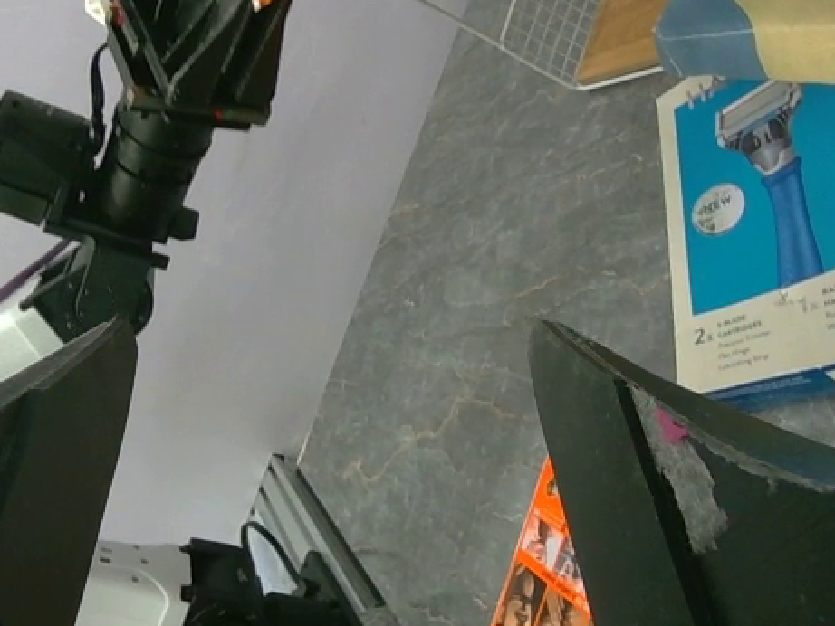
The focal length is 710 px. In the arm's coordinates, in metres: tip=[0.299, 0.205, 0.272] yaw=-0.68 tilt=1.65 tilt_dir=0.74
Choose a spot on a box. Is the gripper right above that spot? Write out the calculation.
Box: pixel (792, 181)
Spot straight below the gripper: right of the image
Offset right in the image ≈ 0.039 m (as if seen from straight overhead; perspective puts the point's pixel left of the landing spot)
Offset up in the image ≈ 0.163 m
Image right, in the arm's axes = (cos(yaw), sin(yaw)) = (cos(-0.68), sin(-0.68)) = (0.778, -0.629)
Image up, in the arm's axes = (-sin(yaw), cos(yaw)) = (0.629, 0.778)
Move = offset right × image right + offset up × image up = 0.039 × (0.778, -0.629) + 0.163 × (0.629, 0.778) = (0.133, 0.102) m
Target = tip + move = (0.299, 0.205) + (0.133, 0.102) = (0.432, 0.307) m
Distance to move = √(0.133² + 0.102²) = 0.168 m
Lined up (within 0.02 m)? 0.168 ≥ 0.02, so no
